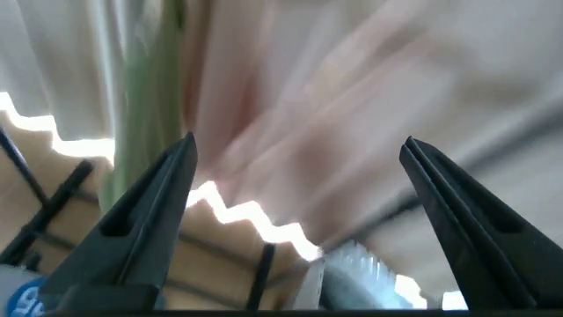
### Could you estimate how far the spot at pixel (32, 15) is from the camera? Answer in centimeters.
approximately 61.2 centimeters

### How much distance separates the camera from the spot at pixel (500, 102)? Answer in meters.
approximately 0.548 meters

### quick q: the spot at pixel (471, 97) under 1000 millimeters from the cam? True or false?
true

